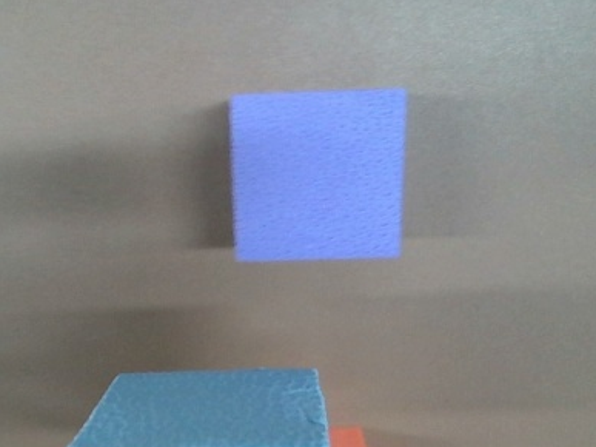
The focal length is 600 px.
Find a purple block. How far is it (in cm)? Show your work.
Position in the image: (318, 156)
Opposite edges: (233, 177), (402, 173)
Span in the image = sqrt((402 - 233)^2 + (177 - 173)^2) = 169 px
Physical span: about 5.9 cm
Depth = focal length * physical span / span in the image = 600 * 5.9 / 169 = 20.9 cm
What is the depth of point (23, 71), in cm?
26.0
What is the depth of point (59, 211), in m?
0.279
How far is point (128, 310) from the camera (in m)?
0.293
